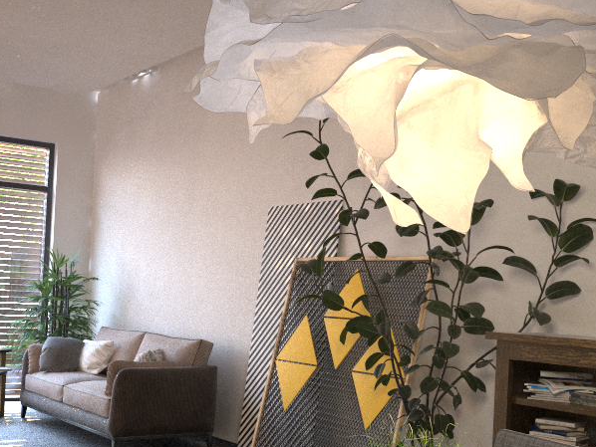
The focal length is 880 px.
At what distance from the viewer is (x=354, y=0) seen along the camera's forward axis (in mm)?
1506

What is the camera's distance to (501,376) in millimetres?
4481

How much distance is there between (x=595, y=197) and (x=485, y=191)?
2.52ft

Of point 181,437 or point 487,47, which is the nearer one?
point 487,47

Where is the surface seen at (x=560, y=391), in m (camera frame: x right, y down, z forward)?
(1.29, 0.83, 4.30)

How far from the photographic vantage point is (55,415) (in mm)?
7728

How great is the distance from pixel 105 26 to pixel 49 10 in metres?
0.50

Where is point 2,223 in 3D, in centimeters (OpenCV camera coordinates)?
(-327, 0, 976)

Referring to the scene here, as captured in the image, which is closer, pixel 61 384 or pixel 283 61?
pixel 283 61

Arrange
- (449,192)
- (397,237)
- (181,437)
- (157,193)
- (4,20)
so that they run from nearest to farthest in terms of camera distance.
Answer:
(449,192) → (397,237) → (4,20) → (181,437) → (157,193)

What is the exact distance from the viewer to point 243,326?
732 cm

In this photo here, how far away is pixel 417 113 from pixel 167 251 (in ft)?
23.1

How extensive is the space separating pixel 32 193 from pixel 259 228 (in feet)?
12.6

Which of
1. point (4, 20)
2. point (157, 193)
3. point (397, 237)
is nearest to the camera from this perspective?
point (397, 237)

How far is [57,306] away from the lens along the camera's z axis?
29.3 ft

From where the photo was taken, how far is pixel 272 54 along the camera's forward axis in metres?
1.89

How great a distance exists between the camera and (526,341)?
14.2 feet

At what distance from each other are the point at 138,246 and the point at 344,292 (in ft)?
11.9

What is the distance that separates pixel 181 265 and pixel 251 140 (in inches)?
252

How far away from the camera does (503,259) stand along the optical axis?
509cm

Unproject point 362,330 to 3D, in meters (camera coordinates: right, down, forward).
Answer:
(0.38, 0.63, 5.19)

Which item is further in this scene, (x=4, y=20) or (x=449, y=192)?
(x=4, y=20)

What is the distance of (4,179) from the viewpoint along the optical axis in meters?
9.80
